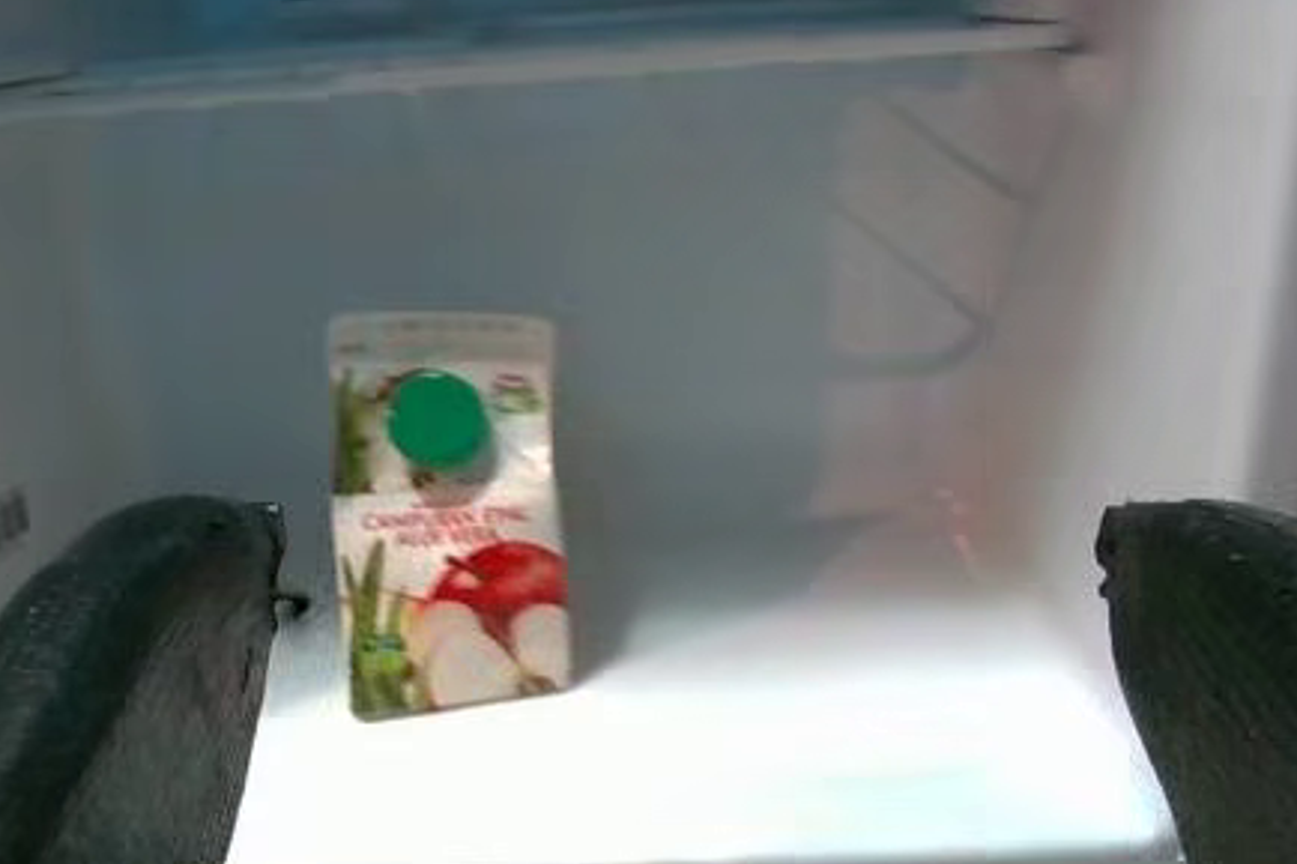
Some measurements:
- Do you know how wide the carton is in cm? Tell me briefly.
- For the carton, the width is 6.9 cm.
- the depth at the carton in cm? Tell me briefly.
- From the viewpoint of this photo, the carton is 35.8 cm away.
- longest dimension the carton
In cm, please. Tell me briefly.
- Physically, the carton is about 12.0 cm in length.
